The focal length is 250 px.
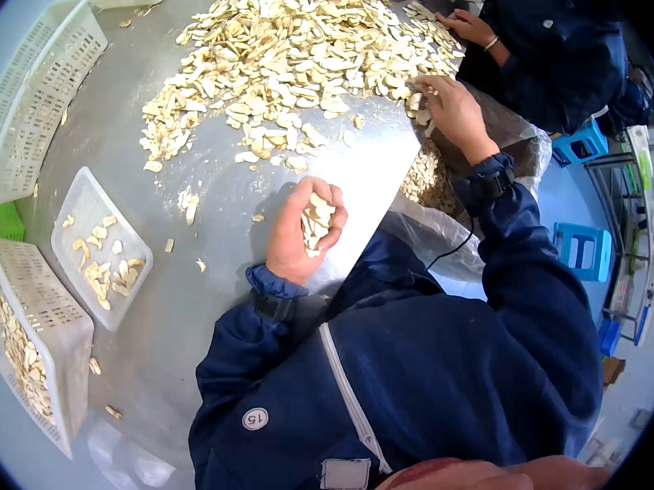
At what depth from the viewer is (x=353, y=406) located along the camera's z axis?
17.9 cm

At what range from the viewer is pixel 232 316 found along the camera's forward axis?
318mm

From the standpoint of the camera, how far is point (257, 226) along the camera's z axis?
356 mm

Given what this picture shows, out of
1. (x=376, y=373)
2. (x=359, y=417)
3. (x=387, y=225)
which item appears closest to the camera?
(x=359, y=417)

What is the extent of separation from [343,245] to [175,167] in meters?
0.29

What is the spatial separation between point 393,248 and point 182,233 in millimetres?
395

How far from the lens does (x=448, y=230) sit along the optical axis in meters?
0.47

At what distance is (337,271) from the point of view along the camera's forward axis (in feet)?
1.22

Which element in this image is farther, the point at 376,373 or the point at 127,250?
the point at 127,250

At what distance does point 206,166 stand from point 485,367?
0.42 metres

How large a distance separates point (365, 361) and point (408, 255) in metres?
0.34

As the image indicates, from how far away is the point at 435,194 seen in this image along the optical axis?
0.84m

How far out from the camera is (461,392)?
5.66 inches

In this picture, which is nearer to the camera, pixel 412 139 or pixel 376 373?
pixel 376 373

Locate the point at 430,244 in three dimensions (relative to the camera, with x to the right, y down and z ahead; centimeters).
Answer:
(22.2, -0.1, 50.6)

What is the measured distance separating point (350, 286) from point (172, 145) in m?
0.37

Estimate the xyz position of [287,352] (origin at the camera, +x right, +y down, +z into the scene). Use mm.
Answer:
(-45, 128, 278)

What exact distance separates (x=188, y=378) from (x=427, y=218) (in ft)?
1.82

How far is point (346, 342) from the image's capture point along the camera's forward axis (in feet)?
0.78

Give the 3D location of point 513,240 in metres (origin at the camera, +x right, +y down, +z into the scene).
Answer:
(0.262, -0.004, 0.281)

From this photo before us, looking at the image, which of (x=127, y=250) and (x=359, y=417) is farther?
(x=127, y=250)

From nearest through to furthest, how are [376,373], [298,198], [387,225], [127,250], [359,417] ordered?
[359,417]
[376,373]
[298,198]
[127,250]
[387,225]

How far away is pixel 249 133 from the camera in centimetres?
33.6
